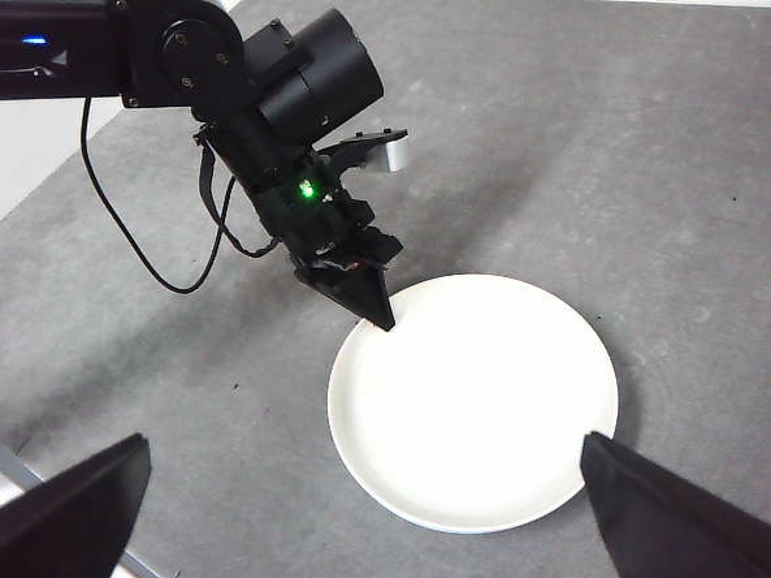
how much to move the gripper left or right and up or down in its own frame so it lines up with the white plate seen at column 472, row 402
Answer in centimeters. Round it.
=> right by 8 centimeters; down by 16 centimeters
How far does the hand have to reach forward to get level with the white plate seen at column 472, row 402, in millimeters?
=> about 287 millimeters
